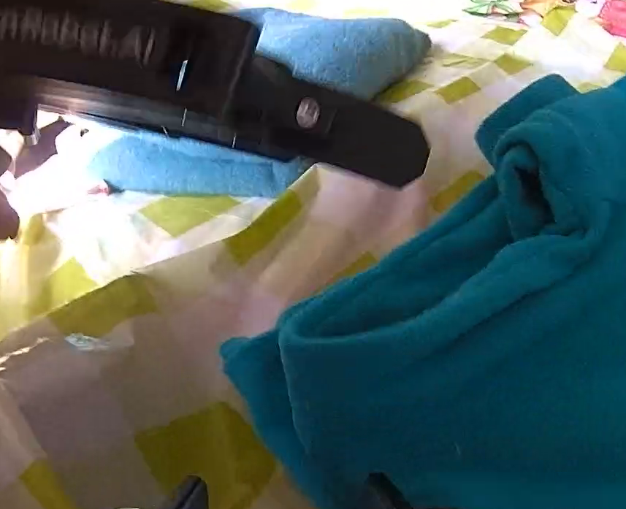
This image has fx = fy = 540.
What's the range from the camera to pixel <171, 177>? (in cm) 38.3 centimetres.
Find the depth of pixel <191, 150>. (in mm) 368 millimetres.
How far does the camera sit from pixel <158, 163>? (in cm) 38.3 centimetres.
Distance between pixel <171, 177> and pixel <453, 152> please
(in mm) 198 millimetres.
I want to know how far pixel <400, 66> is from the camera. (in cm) 48.2 centimetres.
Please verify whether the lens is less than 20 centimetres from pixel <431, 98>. No.
